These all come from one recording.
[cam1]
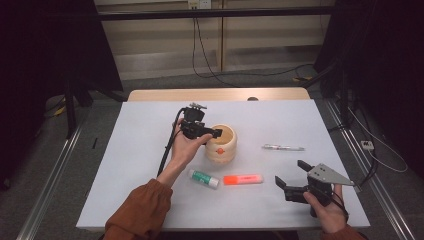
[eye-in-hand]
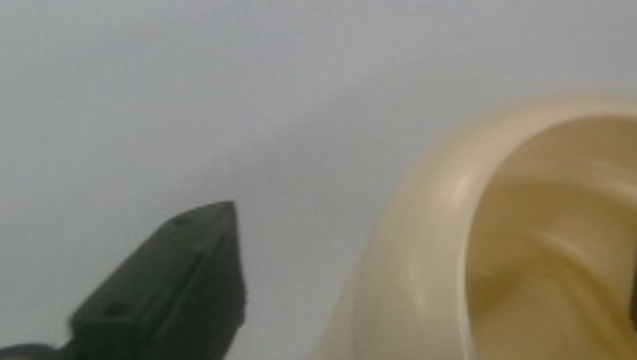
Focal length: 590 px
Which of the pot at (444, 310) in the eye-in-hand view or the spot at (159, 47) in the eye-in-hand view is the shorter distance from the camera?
I'd say the pot at (444, 310) in the eye-in-hand view.
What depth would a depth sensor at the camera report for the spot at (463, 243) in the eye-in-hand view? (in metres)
It's about 0.088 meters away.
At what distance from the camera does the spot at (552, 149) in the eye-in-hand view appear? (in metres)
I'd say 0.115 meters.
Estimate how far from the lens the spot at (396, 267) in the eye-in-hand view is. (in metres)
The camera is 0.091 meters from the spot at (396, 267) in the eye-in-hand view.
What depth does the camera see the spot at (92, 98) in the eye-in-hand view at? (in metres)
Estimated at 0.208 meters.
